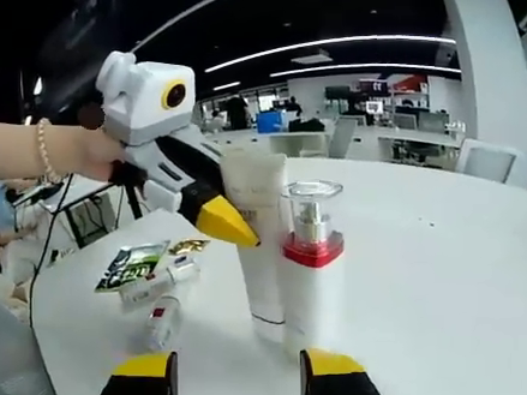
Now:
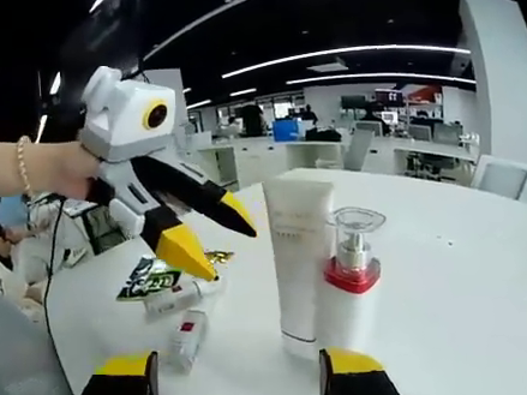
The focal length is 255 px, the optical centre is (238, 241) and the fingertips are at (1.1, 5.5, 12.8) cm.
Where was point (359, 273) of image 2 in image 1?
[318, 245]
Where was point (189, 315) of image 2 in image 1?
[160, 301]
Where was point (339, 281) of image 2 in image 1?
[298, 256]
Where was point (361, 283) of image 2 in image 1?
[321, 256]
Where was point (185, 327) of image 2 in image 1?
[156, 313]
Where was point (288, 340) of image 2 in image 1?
[258, 323]
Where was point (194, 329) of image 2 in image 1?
[165, 314]
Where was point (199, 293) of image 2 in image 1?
[172, 280]
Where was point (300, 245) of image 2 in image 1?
[259, 222]
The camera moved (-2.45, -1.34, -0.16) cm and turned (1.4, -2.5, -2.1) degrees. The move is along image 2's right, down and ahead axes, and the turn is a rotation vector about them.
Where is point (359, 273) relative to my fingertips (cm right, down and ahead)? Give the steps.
In image 1: (318, 245)
Lens distortion: too large to triangulate
Estimated depth ≈ 16.2 cm
Right of the camera ≈ 8.4 cm
Down from the camera ≈ 2.2 cm
Offset = (right, down, depth) - fingertips = (8.4, 2.2, 16.2) - (1.1, 5.5, 12.8) = (7.3, -3.3, 3.4) cm
Between the fingers? no
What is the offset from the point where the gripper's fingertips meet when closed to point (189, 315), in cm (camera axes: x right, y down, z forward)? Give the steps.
In image 1: (160, 301)
Lens distortion: too large to triangulate
Estimated depth ≈ 30.5 cm
Right of the camera ≈ -6.2 cm
Down from the camera ≈ 9.2 cm
Offset = (right, down, depth) - fingertips = (-6.2, 9.2, 30.5) - (1.1, 5.5, 12.8) = (-7.3, 3.7, 17.7) cm
Between the fingers? no
